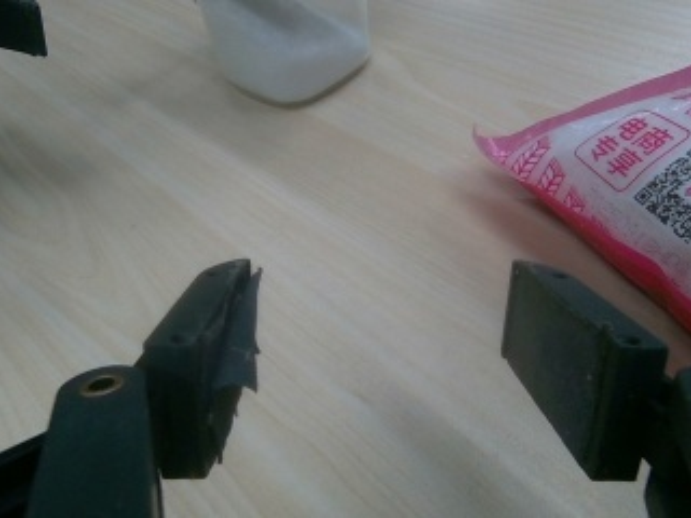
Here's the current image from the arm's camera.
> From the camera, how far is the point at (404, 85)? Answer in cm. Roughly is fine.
Roughly 25 centimeters.
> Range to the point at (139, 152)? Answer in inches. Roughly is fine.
The camera is 9 inches from the point at (139, 152).
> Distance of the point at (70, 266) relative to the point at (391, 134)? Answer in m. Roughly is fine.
It's about 0.15 meters.
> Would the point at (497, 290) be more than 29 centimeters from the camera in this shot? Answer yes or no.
no
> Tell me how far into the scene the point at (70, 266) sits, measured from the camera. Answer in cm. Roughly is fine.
19 centimeters or so.
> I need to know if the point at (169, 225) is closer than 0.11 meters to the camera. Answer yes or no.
no
